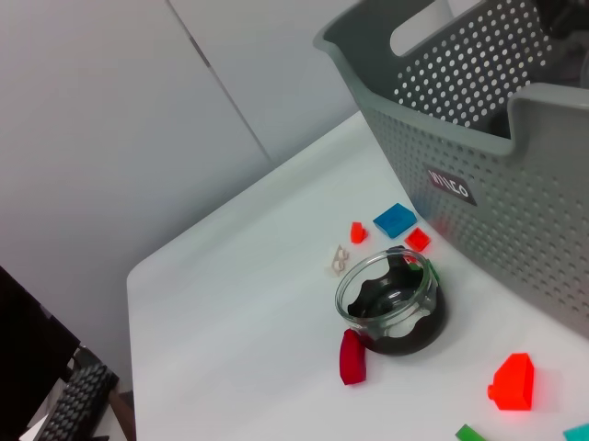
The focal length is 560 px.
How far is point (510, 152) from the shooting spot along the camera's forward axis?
0.260 m

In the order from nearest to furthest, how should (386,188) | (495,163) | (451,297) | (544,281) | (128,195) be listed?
(495,163) → (544,281) → (451,297) → (386,188) → (128,195)

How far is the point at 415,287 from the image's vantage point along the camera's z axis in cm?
43.6

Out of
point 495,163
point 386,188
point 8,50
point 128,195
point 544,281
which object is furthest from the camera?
point 128,195

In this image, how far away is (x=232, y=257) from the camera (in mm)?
675

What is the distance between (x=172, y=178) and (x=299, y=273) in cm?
32.8

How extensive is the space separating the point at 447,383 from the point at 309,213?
318 millimetres

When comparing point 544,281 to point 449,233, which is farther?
point 449,233

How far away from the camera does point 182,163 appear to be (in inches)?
31.95

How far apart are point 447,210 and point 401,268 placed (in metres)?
0.061

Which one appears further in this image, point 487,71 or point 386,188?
point 386,188

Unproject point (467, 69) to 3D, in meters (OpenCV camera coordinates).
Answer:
(0.160, -0.146, 0.532)

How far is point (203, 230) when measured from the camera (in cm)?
78.2

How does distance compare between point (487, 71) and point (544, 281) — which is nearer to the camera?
point (544, 281)

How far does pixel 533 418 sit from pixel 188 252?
52.2 cm

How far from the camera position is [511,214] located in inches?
12.41

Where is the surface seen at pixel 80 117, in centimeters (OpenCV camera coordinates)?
(-29.0, -14.0, 74.4)

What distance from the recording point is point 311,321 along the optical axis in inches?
19.77

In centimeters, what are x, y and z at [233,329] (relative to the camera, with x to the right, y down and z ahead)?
(-6.7, 10.7, 55.9)

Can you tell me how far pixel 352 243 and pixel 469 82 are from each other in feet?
0.631

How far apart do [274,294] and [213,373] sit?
9.9 centimetres

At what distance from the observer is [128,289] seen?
76.3 centimetres

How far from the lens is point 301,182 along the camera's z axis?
736 mm
